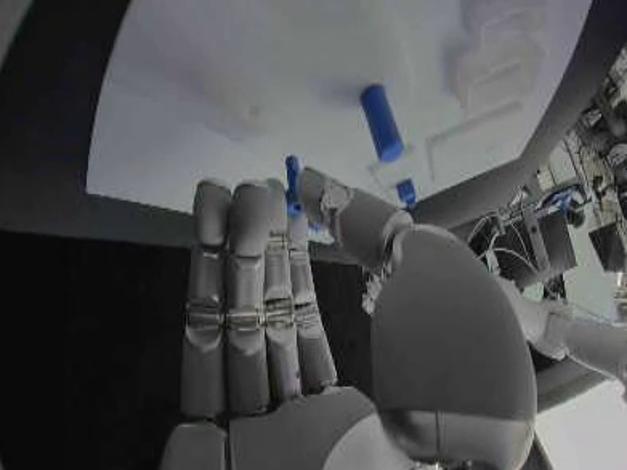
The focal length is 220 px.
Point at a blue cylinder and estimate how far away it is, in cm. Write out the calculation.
Location: (385, 137)
Endpoints: (369, 87), (393, 159)
Size in pixels = sqrt((393 - 369)^2 + (159 - 87)^2) = 76 px
True size: about 4.2 cm
Distance from the camera = focal length * true size / size in pixels = 220 * 4.2 / 76 = 12.2 cm
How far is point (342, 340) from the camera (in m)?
1.203
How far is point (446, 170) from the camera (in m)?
0.270
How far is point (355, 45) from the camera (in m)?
0.097
